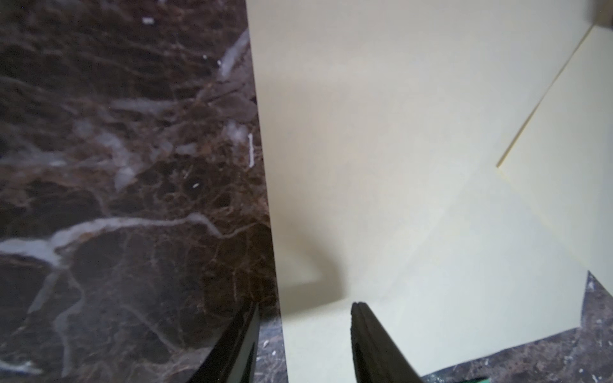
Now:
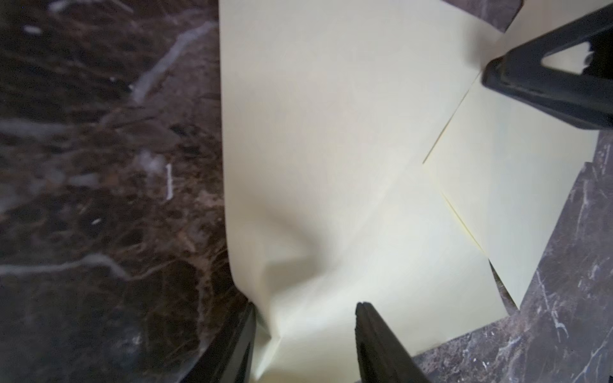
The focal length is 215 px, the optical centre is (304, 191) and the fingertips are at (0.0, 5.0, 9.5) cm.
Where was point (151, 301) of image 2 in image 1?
[237, 258]
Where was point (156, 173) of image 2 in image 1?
[240, 143]
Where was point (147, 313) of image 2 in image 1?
[235, 268]
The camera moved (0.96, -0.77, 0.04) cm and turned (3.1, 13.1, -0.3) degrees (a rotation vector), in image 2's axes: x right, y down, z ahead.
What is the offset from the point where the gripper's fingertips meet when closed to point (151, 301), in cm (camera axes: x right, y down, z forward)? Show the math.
Same point in image 1: (237, 258)
Lens distortion: small, but non-square pixels can throw off triangulation
Depth ≈ 8.1 cm
Right of the camera ≈ -5.8 cm
Down from the camera ≈ 3.9 cm
From the fingertips = (right, down, depth) - fingertips = (-5.8, 3.9, 8.1) - (0.0, 5.0, 9.5) = (-5.8, -1.1, -1.4) cm
Between the fingers? no
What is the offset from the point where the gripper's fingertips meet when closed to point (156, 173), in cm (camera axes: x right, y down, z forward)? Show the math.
Same point in image 1: (240, 143)
Lens distortion: small
Without the rotation = (240, 143) rotated by (-3.1, -13.1, 0.3) degrees = (183, 150)
Parallax in x = 183 - 156 = 27 px
Pixels from centre = 183 - 304 = -121 px
Depth = (focal length × move right - pixels from centre × move ahead) / parallax = (215 × 0.96 - (-121) × 0.04) / 27 = (206.4 - (-4.84)) / 27 = 211.24 / 27 = 7.8 cm
Right of the camera = (x - centre x) × depth / focal length = (156 - 304) × 7.8 / 215 = -5.4 cm
Down from the camera = (y - centre y) × depth / focal length = (173 - 191) × 7.8 / 215 = -0.7 cm
From the fingertips = (right, down, depth) - fingertips = (-5.4, -0.7, 7.8) - (0.0, 5.0, 9.5) = (-5.4, -5.7, -1.7) cm
Between the fingers? no
